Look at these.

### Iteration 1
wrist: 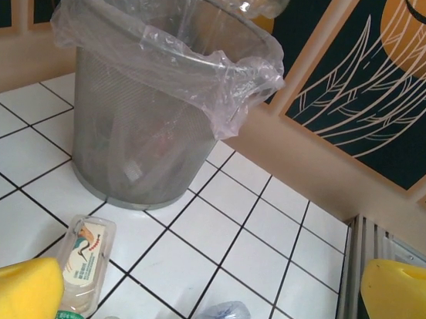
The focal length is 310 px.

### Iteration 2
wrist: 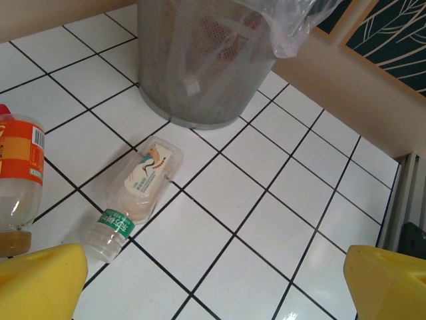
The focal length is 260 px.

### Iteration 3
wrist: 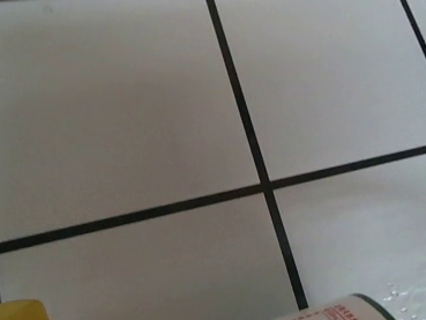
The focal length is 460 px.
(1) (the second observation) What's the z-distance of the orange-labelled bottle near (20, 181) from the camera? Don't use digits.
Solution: two hundred eighty-three millimetres
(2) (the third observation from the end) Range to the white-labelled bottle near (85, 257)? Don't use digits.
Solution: three hundred thirty-eight millimetres
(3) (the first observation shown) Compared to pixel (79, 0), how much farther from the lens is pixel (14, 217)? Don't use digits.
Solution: ninety-five millimetres
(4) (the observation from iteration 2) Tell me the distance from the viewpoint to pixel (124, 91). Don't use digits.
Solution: four hundred sixty-three millimetres
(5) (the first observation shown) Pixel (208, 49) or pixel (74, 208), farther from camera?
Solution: pixel (208, 49)
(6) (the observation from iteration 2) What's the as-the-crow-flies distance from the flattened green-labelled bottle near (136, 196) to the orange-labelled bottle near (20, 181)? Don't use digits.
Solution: one hundred twenty-five millimetres
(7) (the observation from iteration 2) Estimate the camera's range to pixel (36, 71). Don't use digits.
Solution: four hundred thirty-three millimetres
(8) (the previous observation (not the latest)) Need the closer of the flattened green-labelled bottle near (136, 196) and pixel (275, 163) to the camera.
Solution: the flattened green-labelled bottle near (136, 196)
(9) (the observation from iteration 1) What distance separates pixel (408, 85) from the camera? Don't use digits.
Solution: five hundred seventy-two millimetres
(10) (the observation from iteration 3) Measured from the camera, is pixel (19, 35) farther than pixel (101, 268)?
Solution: yep
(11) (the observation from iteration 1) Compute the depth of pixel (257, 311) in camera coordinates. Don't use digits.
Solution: four hundred thirty-eight millimetres
